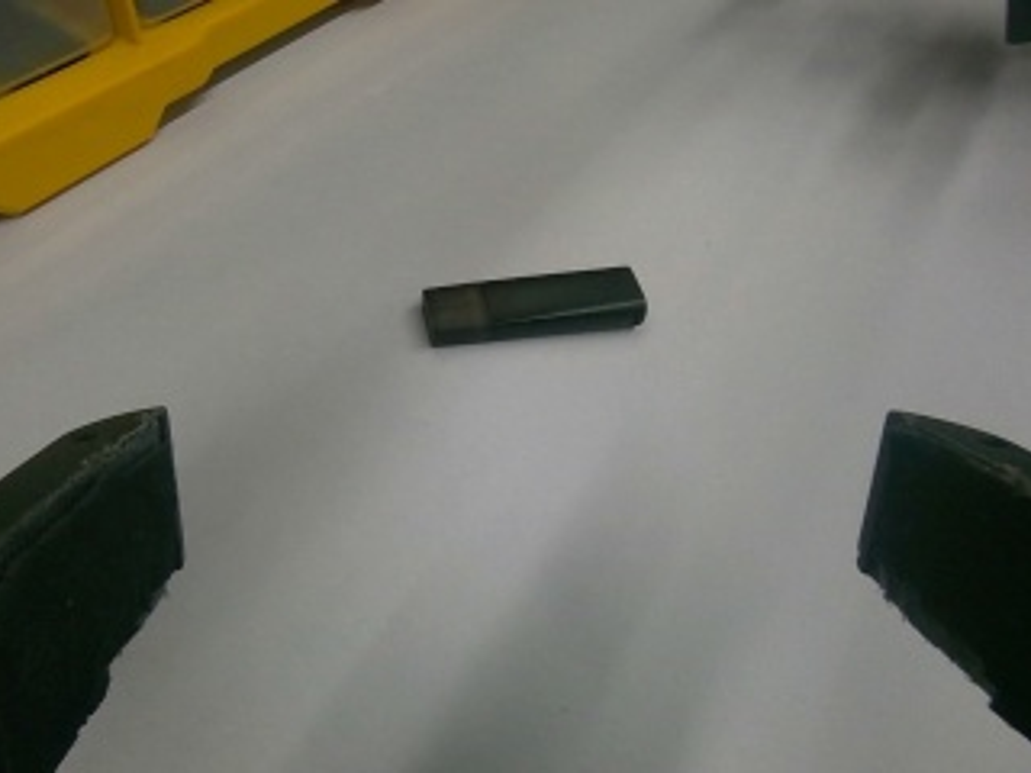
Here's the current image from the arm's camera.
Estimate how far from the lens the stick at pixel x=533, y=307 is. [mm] 190
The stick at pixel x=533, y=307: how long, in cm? 6.2
